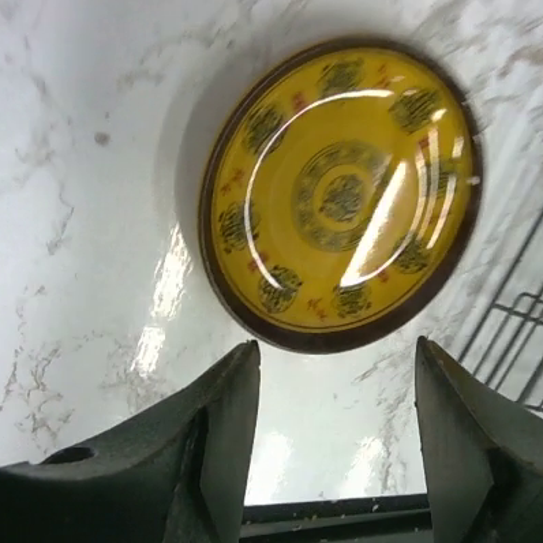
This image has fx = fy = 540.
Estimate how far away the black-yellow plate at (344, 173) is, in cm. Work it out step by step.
True span: about 14.7 cm
Edges: (244, 323), (437, 66)
Span in the image = sqrt((437 - 244)^2 + (323 - 66)^2) = 321 px
Depth = focal length * true span / span in the image = 540 * 14.7 / 321 = 24.7 cm
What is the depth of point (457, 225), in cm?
29.0
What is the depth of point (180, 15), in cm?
19.7
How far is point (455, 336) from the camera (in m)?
0.35
